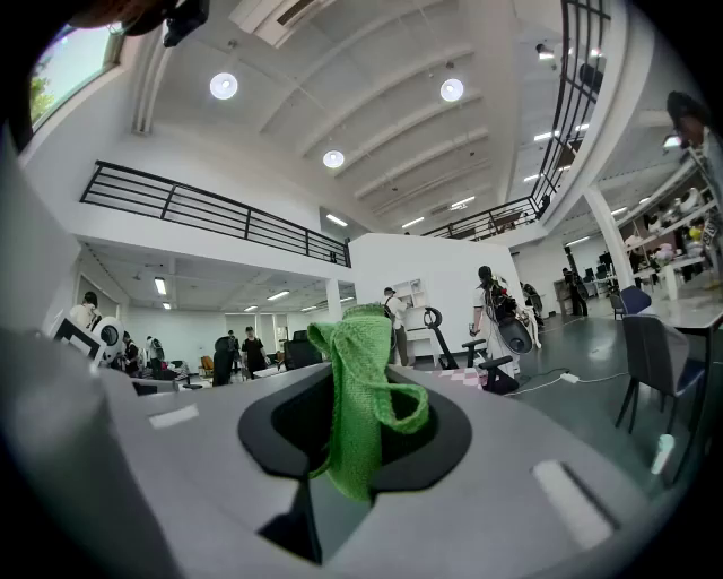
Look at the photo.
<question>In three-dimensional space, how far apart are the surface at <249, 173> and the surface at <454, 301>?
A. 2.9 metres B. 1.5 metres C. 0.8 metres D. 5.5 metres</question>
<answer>D</answer>
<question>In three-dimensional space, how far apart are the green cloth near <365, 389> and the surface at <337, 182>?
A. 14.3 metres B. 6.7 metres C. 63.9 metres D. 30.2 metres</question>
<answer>B</answer>
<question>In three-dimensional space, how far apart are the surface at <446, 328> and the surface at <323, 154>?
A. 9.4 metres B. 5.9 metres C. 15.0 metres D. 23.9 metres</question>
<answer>B</answer>
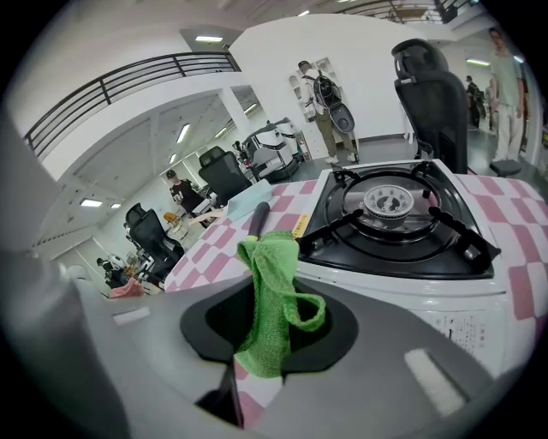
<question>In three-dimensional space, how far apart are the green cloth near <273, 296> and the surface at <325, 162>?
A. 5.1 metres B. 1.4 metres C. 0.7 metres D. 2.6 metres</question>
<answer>D</answer>
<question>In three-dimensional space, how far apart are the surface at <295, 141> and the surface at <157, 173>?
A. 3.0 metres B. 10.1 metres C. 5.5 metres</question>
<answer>C</answer>
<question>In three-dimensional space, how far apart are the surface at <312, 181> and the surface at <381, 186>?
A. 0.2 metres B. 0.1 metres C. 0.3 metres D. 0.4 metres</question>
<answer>C</answer>
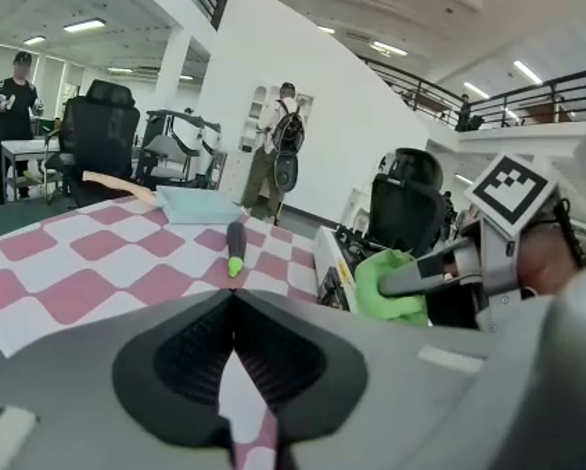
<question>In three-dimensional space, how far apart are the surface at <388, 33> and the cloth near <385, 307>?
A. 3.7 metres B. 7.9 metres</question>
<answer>B</answer>
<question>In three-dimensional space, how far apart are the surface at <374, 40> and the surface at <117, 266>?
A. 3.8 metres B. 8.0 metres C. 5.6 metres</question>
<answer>B</answer>
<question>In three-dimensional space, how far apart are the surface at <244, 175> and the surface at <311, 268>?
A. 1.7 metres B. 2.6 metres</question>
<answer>B</answer>
